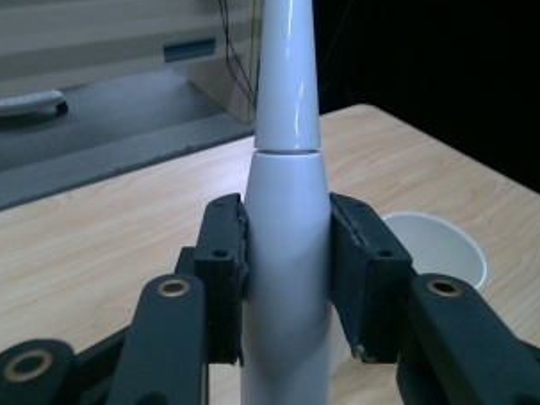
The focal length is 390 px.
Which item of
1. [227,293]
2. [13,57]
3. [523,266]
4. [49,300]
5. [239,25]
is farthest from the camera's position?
[239,25]

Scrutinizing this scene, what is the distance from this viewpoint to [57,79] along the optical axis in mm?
1239

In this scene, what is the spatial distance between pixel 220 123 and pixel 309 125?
5.778 ft

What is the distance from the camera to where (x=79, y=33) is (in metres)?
1.199

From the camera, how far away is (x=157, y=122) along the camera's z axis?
1.765 m

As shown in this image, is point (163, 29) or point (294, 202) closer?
point (294, 202)

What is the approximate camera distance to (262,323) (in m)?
0.093

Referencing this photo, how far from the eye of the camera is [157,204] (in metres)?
0.421

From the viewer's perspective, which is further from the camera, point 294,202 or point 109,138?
point 109,138

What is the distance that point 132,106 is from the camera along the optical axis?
186.4cm

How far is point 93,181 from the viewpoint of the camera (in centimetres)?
142.1

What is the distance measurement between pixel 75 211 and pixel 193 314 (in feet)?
1.290

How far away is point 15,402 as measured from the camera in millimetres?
46

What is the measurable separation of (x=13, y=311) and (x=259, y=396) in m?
0.298

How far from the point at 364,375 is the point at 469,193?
0.957ft

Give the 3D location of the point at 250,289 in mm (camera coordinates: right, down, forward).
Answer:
(-5, 21, 94)

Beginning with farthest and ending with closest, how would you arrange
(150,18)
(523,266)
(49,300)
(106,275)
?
(150,18)
(523,266)
(106,275)
(49,300)

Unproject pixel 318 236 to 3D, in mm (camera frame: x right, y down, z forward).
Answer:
(11, 8, 93)

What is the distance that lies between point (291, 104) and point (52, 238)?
1.182 feet

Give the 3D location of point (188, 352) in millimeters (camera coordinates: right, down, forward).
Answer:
(-12, 21, 53)

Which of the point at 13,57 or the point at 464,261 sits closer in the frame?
the point at 464,261

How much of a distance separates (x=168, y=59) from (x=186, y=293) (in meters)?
1.511

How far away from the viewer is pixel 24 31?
1.107 metres
